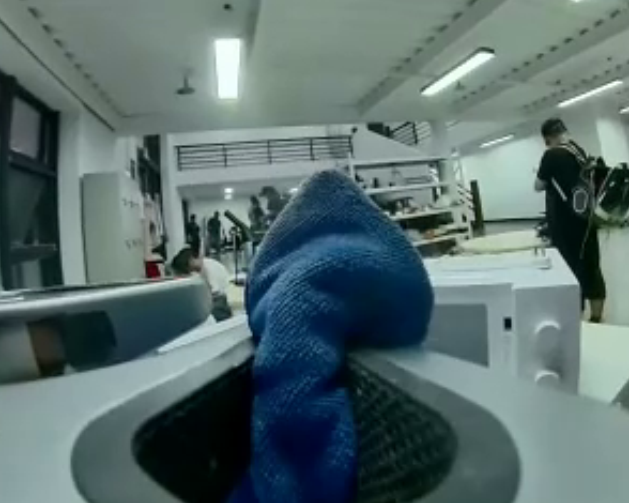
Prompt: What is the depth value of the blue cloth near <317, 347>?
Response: Roughly 0.09 m

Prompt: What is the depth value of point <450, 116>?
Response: Roughly 4.06 m

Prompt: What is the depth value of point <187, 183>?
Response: Roughly 4.03 m

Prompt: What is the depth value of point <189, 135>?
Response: Roughly 4.02 m

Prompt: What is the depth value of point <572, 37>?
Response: Roughly 2.54 m

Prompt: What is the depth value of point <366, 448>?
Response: Roughly 0.09 m

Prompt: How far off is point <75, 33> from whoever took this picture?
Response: Roughly 1.79 m

